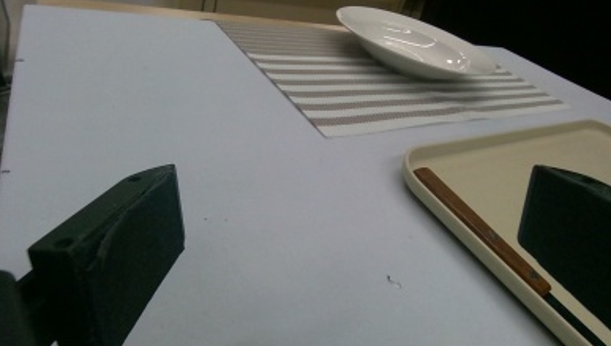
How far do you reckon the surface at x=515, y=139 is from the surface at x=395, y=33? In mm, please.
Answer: 251
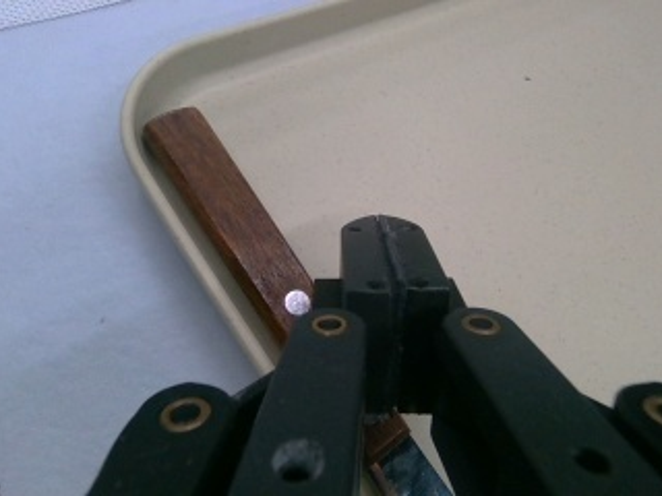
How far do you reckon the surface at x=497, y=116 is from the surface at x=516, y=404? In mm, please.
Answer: 129
